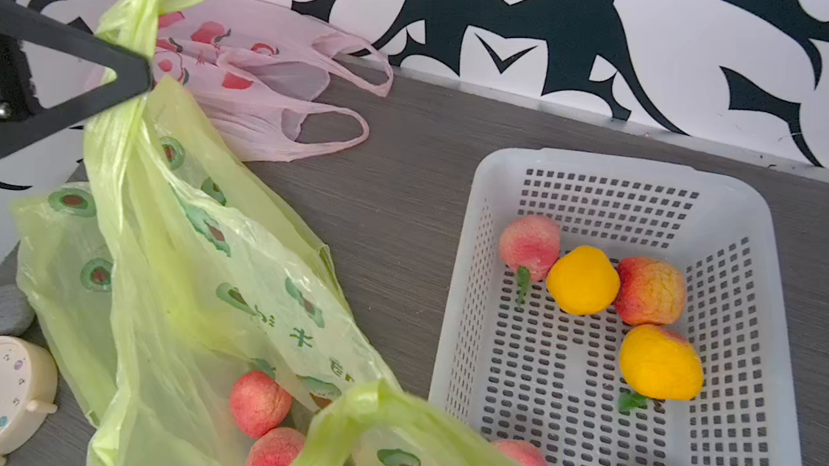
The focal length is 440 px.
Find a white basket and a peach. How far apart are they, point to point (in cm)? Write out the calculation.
White basket: at (528, 377), depth ≈ 46.0 cm
Peach: at (651, 293), depth ≈ 41.0 cm
Difference in the image plane ≈ 13.3 cm
Depth difference = 46.0 - 41.0 = 5.0 cm
Straight-line distance = √(difference in the image plane² + depth difference²) = √(13.3² + 5.0²) = 14.2 cm
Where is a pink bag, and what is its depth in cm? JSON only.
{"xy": [249, 53], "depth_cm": 66.6}
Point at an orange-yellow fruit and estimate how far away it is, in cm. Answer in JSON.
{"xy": [659, 361], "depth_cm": 38.8}
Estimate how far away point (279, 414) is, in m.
0.40
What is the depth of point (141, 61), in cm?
21.7
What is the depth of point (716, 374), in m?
0.39
